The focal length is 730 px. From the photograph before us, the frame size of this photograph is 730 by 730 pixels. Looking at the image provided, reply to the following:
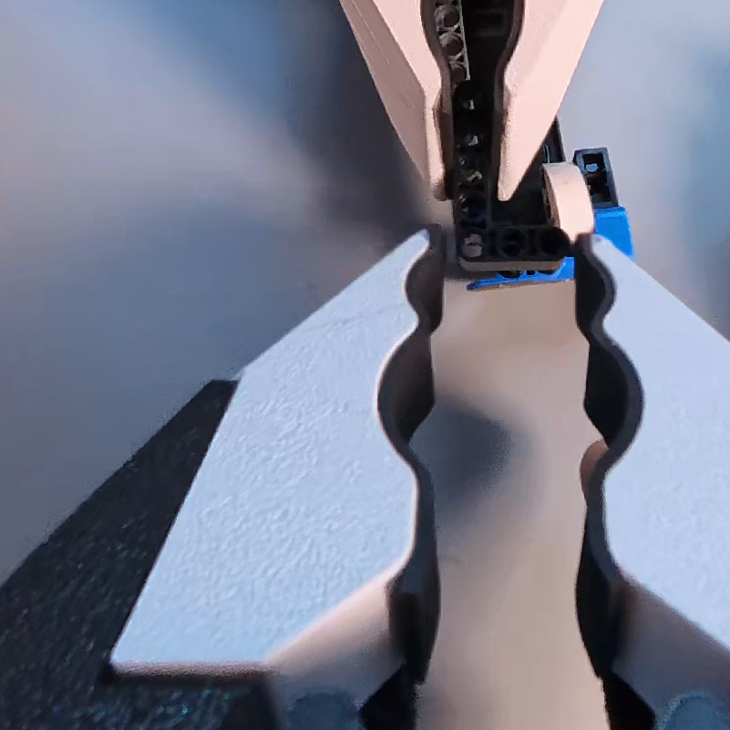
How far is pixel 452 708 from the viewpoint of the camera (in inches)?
6.02

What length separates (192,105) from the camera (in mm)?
189

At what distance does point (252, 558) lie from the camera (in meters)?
0.077

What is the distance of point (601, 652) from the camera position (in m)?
0.078

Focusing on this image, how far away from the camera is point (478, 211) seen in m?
0.149

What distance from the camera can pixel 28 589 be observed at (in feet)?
0.259

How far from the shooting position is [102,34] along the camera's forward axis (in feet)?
0.634
